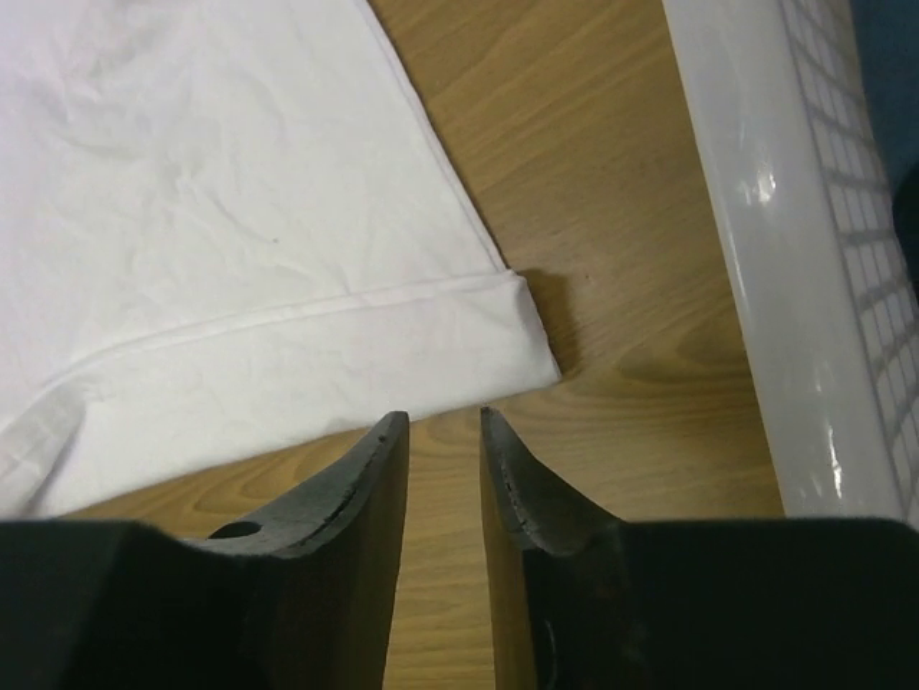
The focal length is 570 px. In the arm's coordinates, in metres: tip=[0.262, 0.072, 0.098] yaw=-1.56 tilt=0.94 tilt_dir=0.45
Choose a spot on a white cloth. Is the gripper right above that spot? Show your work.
White cloth: at (250, 262)
Going straight down, the gripper lands at: (545, 390)
Offset right in the picture ≈ -0.151 m
Offset up in the picture ≈ 0.056 m
Picture right, in the arm's axes = (cos(yaw), sin(yaw)) = (cos(-1.56), sin(-1.56)) = (0.011, -1.000)
Picture up, in the arm's axes = (-sin(yaw), cos(yaw)) = (1.000, 0.011)
Move = offset right × picture right + offset up × picture up = -0.151 × (0.011, -1.000) + 0.056 × (1.000, 0.011) = (0.054, 0.152) m
Target = tip + move = (0.262, 0.072) + (0.054, 0.152) = (0.316, 0.224) m
Distance to move = √(0.054² + 0.152²) = 0.161 m
Lined up (within 0.02 m)? 0.161 ≥ 0.02, so no
